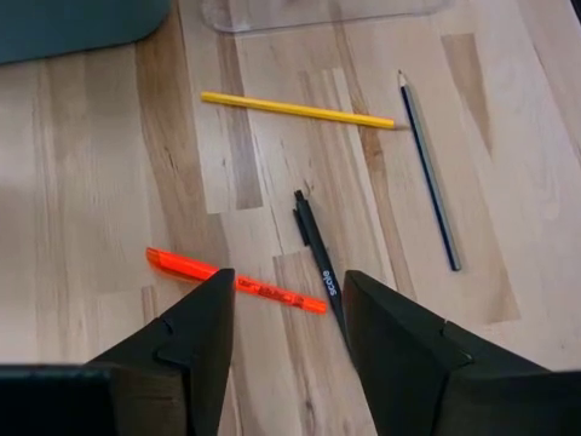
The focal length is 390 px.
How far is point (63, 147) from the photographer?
11.91 inches

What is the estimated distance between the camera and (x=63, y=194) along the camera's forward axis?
293mm

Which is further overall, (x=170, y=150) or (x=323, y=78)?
(x=323, y=78)

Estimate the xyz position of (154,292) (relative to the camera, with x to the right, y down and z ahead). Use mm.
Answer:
(-101, 55, 283)

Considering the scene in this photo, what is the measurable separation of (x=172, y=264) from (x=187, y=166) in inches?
3.15

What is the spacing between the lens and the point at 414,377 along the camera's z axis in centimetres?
7.1

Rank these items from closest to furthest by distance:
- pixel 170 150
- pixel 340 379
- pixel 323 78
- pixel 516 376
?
pixel 516 376 → pixel 340 379 → pixel 170 150 → pixel 323 78

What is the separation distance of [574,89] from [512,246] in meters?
0.160

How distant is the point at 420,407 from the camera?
0.070 meters

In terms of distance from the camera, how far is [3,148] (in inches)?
11.69

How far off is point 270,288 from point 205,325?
21.9 cm

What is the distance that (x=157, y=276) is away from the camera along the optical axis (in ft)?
0.939

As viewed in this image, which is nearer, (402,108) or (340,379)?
(340,379)

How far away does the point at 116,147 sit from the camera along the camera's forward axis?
30.7 cm

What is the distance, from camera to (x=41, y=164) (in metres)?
0.297

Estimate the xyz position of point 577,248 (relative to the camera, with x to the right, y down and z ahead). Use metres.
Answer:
(0.229, 0.025, 0.330)

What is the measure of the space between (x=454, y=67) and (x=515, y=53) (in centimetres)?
5.9

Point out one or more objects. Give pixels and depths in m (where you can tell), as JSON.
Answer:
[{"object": "red pen", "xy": [235, 281]}, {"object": "black pen", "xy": [317, 256], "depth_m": 0.297}]
